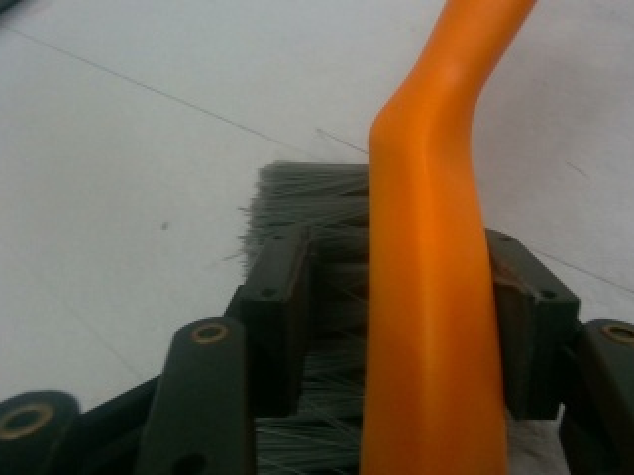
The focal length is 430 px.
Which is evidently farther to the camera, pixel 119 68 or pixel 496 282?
pixel 119 68

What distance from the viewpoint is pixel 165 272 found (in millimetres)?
157

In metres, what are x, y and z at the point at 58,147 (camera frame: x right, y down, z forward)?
(-0.121, -0.042, 0.211)

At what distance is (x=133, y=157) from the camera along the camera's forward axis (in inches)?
7.38

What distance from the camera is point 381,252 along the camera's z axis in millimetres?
85

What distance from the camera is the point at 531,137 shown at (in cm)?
12.3

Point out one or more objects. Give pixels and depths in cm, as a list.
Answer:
- orange handle (432, 297): 7.6 cm

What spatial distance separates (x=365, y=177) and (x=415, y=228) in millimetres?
47

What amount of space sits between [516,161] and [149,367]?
13.2cm

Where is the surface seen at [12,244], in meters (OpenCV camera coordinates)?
(-0.131, 0.003, 0.196)

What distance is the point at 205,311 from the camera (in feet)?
0.474

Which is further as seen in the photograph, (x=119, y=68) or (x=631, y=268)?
(x=119, y=68)

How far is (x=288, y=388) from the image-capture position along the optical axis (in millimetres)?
74

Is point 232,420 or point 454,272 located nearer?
point 232,420

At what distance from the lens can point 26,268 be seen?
187mm

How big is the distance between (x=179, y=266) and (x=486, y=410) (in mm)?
116

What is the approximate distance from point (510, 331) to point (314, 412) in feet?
0.157

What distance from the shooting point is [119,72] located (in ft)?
0.709
